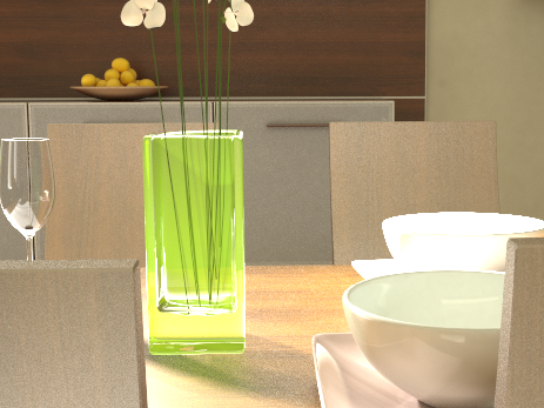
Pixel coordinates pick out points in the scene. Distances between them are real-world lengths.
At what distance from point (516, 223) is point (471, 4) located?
250 cm

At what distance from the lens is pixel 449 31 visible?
388 cm

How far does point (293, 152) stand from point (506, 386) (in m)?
3.01

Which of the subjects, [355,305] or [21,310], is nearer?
[21,310]

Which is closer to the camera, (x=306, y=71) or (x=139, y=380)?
(x=139, y=380)

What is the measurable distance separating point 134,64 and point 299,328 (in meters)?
2.68

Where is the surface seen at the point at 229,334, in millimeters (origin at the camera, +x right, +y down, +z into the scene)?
(-48, 149, 1190)

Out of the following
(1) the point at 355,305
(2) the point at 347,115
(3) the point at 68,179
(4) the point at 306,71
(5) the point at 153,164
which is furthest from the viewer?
(4) the point at 306,71

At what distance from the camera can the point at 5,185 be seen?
1.40m

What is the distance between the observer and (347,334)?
3.67ft

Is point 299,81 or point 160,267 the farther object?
point 299,81

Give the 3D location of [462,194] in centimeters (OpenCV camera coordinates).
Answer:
(40, -2, 217)

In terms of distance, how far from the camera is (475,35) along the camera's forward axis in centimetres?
388

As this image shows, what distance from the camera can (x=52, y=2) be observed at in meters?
3.83

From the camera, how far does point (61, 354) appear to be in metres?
0.49

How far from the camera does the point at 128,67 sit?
3.65 metres

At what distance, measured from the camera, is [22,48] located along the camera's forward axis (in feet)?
12.6

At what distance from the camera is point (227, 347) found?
1.19 metres

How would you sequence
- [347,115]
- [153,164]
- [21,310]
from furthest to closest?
[347,115] → [153,164] → [21,310]

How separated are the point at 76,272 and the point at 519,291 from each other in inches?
8.9

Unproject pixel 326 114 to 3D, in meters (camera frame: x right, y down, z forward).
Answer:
(0.18, -0.30, 3.53)

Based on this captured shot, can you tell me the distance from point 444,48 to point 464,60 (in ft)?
0.29

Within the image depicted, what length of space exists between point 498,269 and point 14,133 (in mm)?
2480
